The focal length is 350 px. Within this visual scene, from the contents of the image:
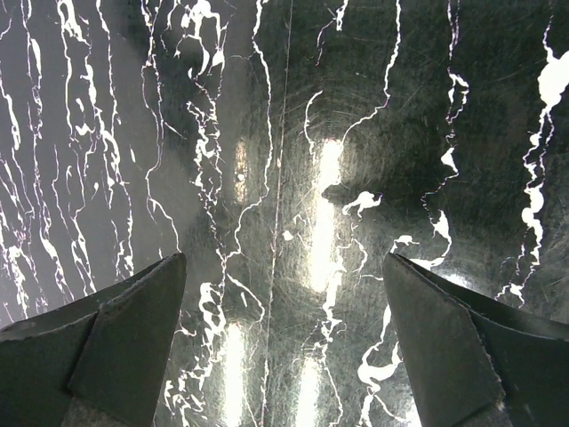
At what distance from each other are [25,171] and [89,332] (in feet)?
1.18

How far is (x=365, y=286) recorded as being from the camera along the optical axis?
8.07 inches

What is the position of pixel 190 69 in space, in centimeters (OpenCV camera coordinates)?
(-6.3, -9.6, 22.5)

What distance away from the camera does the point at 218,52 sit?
0.21 metres

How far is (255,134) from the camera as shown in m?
0.21

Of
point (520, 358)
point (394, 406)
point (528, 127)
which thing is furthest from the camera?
point (394, 406)

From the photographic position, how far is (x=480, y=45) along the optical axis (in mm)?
151

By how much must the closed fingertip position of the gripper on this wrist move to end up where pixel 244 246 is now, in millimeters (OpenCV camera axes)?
(-29, 1, 91)

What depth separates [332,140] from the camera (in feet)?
0.63

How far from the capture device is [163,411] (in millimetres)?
341

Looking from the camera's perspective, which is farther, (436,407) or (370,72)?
(370,72)

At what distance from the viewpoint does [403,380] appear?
209 mm

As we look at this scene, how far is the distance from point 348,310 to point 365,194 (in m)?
0.07

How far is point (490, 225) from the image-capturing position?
16.6cm

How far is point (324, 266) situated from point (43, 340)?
16.6 cm

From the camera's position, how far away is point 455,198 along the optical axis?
0.17 m

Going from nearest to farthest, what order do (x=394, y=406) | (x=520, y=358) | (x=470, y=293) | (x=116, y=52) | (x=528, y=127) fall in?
(x=520, y=358)
(x=470, y=293)
(x=528, y=127)
(x=394, y=406)
(x=116, y=52)

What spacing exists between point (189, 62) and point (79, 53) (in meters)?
0.11

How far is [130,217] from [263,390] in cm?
17.6

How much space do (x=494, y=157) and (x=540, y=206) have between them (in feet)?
0.10

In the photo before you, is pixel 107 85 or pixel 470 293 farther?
pixel 107 85

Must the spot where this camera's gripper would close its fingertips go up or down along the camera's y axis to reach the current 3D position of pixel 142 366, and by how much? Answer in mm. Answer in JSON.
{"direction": "down", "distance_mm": 25}

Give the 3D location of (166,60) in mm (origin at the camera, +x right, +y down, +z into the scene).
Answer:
(-82, -105, 232)

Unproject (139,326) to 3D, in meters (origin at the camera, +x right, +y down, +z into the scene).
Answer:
(-0.044, 0.032, 0.102)

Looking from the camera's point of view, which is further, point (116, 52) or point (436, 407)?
point (116, 52)

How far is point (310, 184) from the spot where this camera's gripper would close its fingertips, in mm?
70

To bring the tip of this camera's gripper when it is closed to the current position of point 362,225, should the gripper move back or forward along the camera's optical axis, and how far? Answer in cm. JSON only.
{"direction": "forward", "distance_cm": 4.7}
